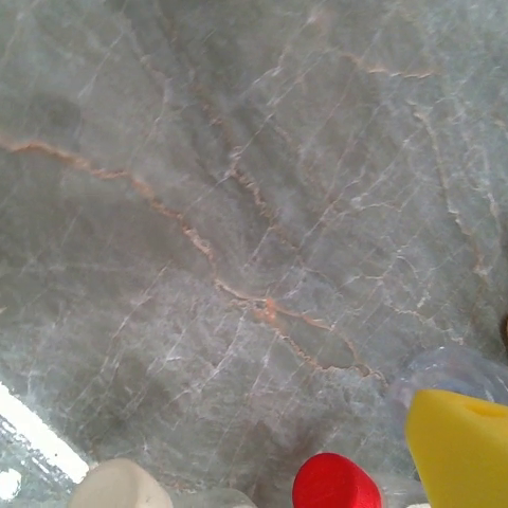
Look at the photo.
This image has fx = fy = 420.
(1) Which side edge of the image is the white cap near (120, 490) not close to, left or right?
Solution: Right
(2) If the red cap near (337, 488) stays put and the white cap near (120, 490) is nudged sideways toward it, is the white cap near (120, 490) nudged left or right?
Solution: Right
